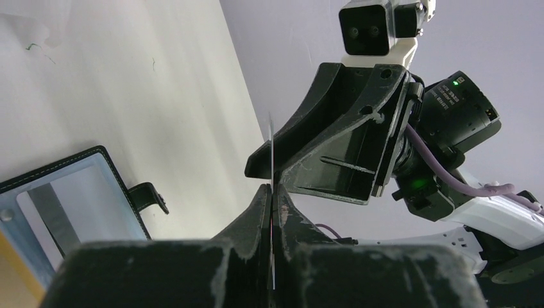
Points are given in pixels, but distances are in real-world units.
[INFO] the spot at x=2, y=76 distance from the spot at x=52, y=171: 0.059 m
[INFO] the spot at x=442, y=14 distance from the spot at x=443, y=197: 0.516 m
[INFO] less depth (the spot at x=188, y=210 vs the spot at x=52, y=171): the spot at x=52, y=171
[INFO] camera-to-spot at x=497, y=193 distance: 0.333 m
